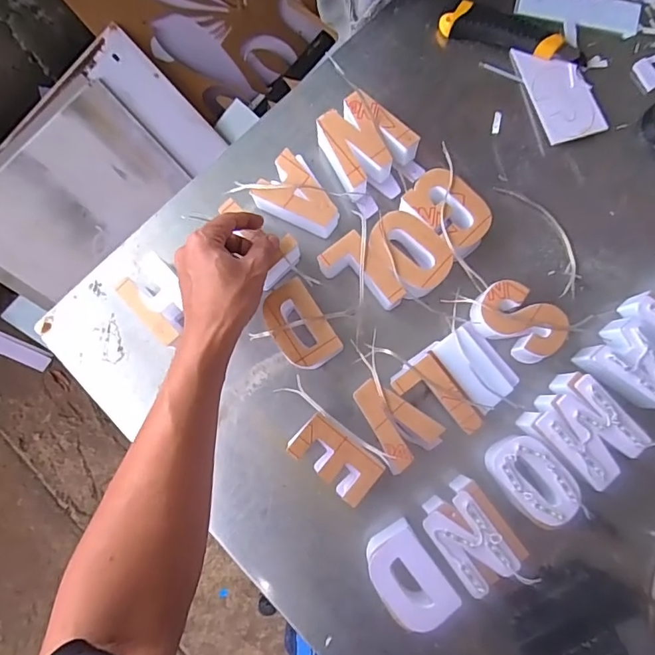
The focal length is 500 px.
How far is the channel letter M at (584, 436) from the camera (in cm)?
48.4
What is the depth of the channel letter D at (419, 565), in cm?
47.2
